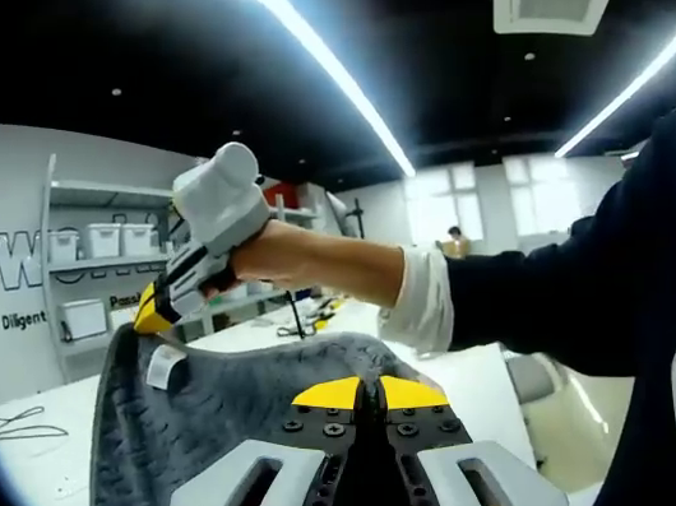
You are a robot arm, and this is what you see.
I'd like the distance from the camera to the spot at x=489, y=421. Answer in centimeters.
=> 16.9 centimeters
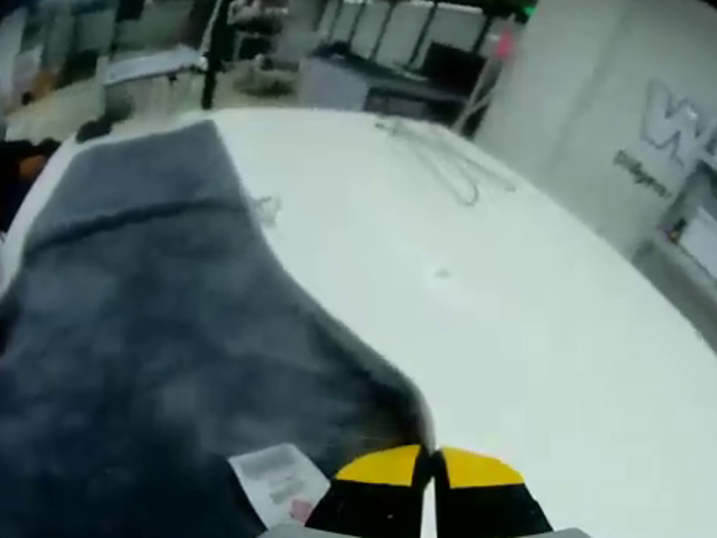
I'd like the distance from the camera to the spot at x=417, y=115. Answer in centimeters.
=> 240.2 centimeters
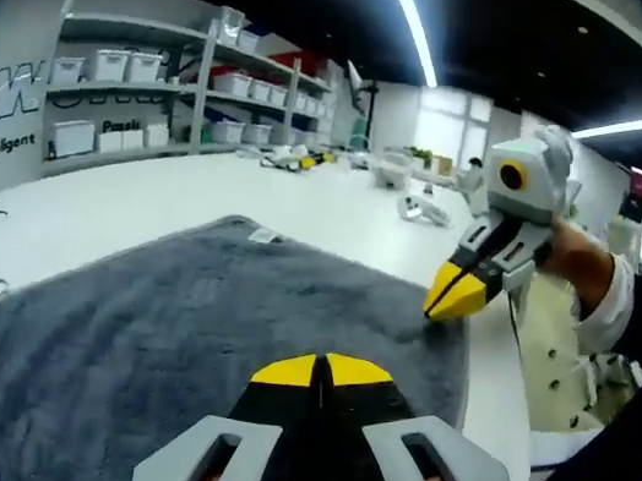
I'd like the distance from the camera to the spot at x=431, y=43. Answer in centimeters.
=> 296.5 centimeters
